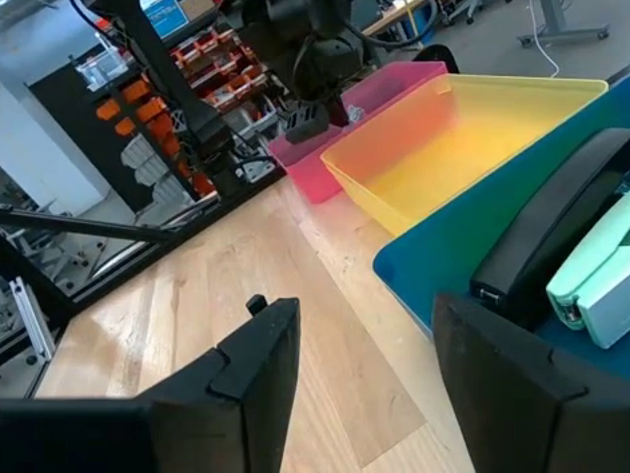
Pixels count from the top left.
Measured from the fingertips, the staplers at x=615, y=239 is 21cm away.
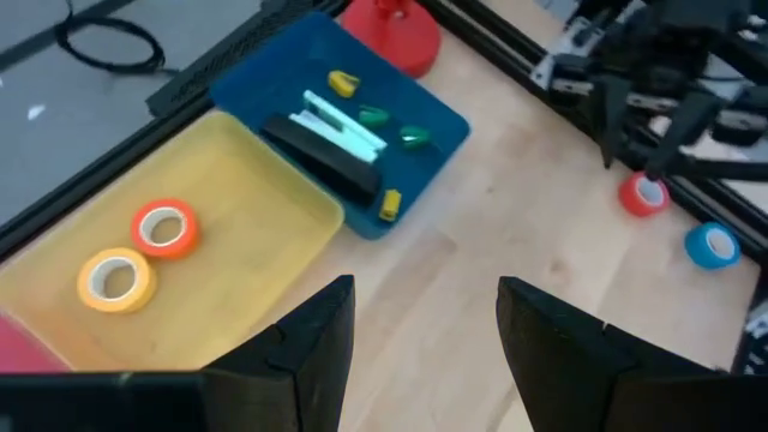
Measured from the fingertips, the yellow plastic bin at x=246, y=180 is 40cm away.
